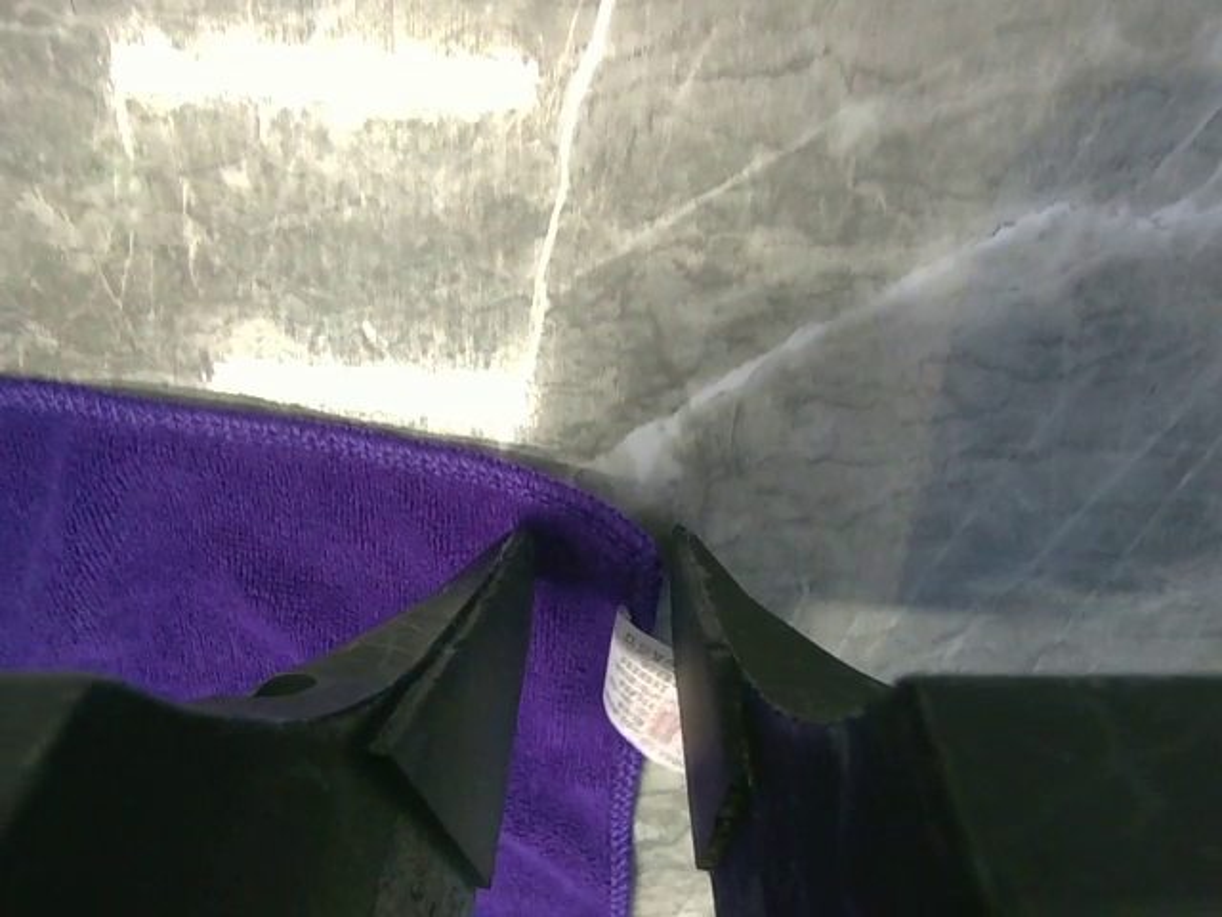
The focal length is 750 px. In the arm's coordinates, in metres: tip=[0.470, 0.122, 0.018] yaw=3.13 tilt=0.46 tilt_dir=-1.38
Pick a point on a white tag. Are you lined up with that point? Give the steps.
White tag: at (638, 692)
Going straight down, the gripper lands at: (599, 547)
Error right in the image ≈ 0.009 m
Error up in the image ≈ -0.024 m
Image right, in the arm's axes = (cos(yaw), sin(yaw)) = (cos(3.13), sin(3.13)) = (-1.000, 0.012)
Image up, in the arm's axes = (-sin(yaw), cos(yaw)) = (-0.012, -1.000)
Move = error right × image right + error up × image up = 0.009 × (-1.000, 0.012) + (-0.024) × (-0.012, -1.000) = (-0.009, 0.024) m
Goal = tip + move = (0.470, 0.122) + (-0.009, 0.024) = (0.461, 0.146) m
Length of the move = √((-0.009)² + 0.024²) = 0.026 m
Lined up (within 0.02 m)? 0.026 ≥ 0.02, so no
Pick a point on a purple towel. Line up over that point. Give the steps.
Purple towel: at (193, 549)
Going straight down, the gripper lands at: (599, 547)
Error right in the image ≈ -0.088 m
Error up in the image ≈ -0.005 m
Image right, in the arm's axes = (cos(yaw), sin(yaw)) = (cos(3.13), sin(3.13)) = (-1.000, 0.012)
Image up, in the arm's axes = (-sin(yaw), cos(yaw)) = (-0.012, -1.000)
Move = error right × image right + error up × image up = -0.088 × (-1.000, 0.012) + (-0.005) × (-0.012, -1.000) = (0.088, 0.004) m
Goal = tip + move = (0.470, 0.122) + (0.088, 0.004) = (0.558, 0.126) m
Length of the move = √(0.088² + 0.004²) = 0.088 m
Lined up before the move (within 0.02 m)? 0.088 ≥ 0.02, so no
